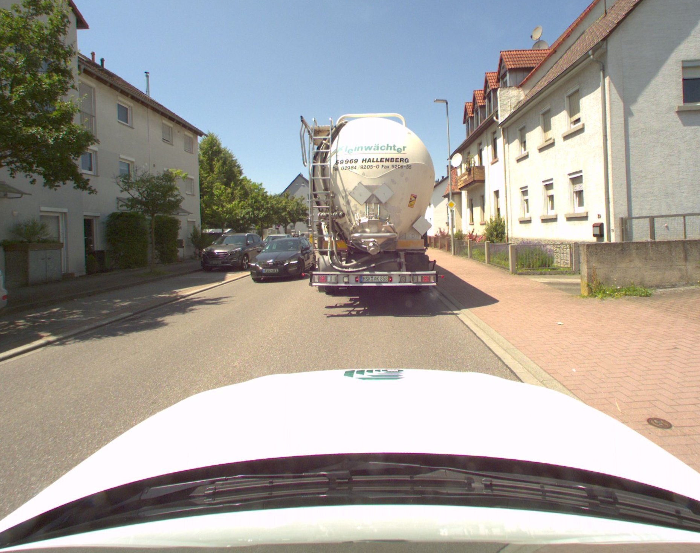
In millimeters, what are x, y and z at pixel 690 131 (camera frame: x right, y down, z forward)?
(10050, -4190, 9830)

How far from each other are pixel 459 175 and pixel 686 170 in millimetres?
19529

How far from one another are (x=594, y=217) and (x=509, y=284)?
4.81 metres

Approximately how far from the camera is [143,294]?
10.5 meters

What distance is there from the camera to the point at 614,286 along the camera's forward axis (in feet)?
23.4

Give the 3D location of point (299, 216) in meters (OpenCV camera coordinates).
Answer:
(-4.68, -5.65, 34.15)

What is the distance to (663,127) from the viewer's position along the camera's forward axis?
9897 mm

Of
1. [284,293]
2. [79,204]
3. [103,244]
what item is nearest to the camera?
[284,293]

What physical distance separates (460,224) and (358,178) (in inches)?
964

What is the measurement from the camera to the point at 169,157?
21.3 m

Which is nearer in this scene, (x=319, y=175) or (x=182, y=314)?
(x=319, y=175)

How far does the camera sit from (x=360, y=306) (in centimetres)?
680

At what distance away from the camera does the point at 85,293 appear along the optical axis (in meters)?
10.3

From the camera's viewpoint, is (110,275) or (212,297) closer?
(212,297)

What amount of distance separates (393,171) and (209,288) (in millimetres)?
7584

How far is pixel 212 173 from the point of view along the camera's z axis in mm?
45582

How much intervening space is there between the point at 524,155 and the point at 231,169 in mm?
36921

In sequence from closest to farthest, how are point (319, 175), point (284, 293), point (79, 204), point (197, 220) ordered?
point (319, 175) < point (284, 293) < point (79, 204) < point (197, 220)

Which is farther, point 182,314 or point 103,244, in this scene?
point 103,244

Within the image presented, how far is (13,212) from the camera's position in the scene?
38.8ft

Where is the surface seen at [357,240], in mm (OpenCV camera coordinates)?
(173, -709, 7043)

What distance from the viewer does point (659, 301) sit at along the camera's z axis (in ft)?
20.2

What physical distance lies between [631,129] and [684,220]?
3058mm
